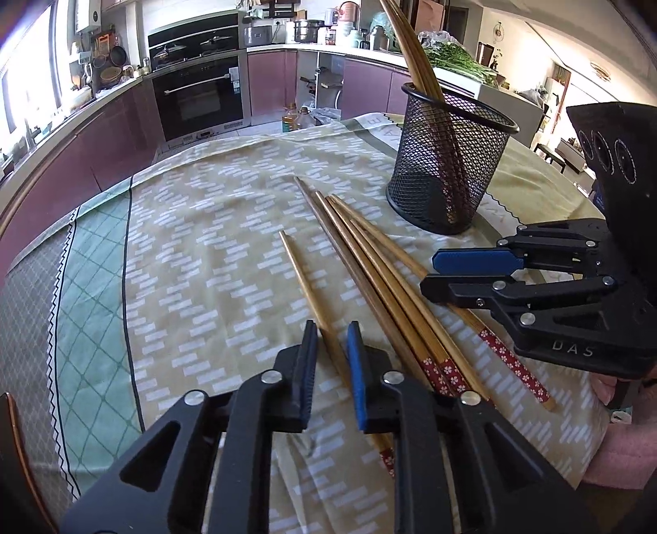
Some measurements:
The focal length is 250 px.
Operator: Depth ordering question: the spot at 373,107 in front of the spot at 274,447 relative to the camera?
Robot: No.
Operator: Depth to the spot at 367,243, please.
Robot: 0.165 m.
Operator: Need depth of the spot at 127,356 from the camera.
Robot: 0.105 m.
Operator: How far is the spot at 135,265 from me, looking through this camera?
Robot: 0.145 m.
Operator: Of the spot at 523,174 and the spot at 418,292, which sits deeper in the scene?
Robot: The spot at 523,174.
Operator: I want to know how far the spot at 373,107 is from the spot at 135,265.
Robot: 1.186 m.
